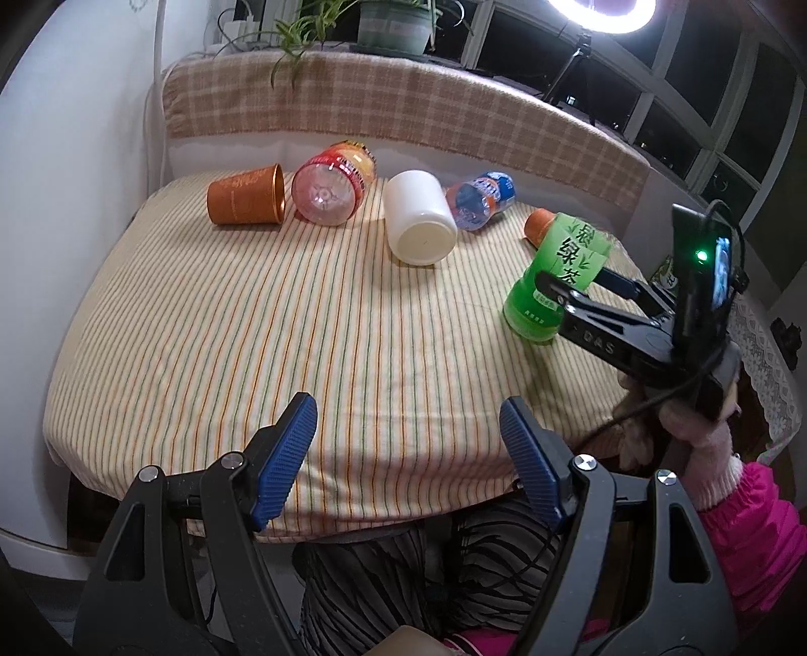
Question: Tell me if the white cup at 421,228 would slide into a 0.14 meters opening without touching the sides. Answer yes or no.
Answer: Yes

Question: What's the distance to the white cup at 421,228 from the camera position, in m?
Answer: 0.282 meters

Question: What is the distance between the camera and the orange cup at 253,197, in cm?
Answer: 27.7 centimeters

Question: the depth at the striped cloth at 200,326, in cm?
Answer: 22.1 centimeters

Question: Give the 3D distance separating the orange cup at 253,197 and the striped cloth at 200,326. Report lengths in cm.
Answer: 14.5 centimeters

